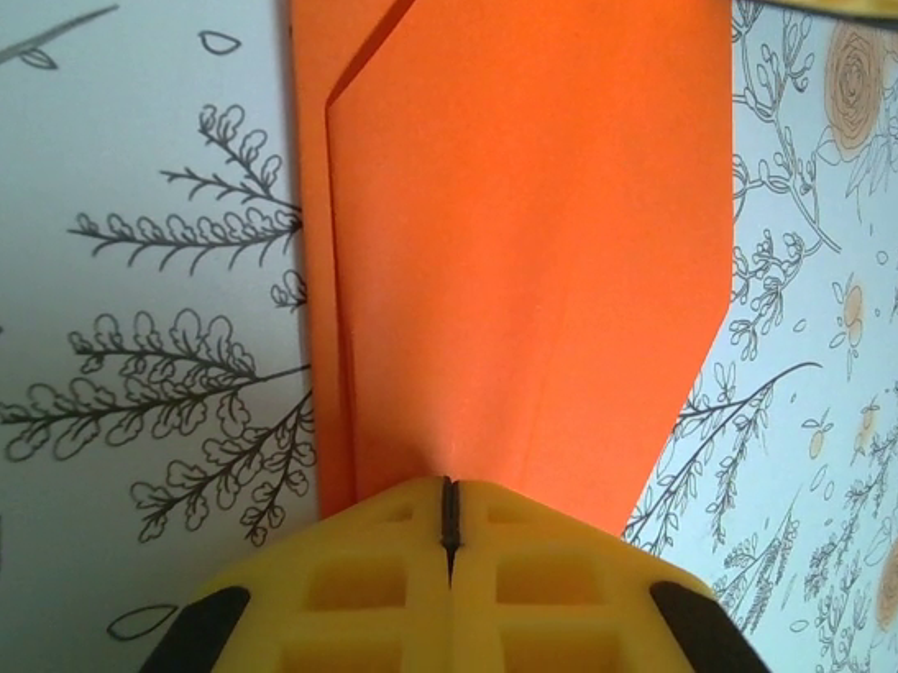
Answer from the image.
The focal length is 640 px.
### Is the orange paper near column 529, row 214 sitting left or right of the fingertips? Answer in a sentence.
The orange paper near column 529, row 214 is positioned to the gripper's right.

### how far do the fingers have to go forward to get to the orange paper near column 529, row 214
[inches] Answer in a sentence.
The fingertips would draw even with the orange paper near column 529, row 214 after a forward move of 1.0 inches.

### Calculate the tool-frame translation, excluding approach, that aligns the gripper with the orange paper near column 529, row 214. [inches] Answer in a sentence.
Move the gripper 0.5 inches to the right and 1.5 inches up.

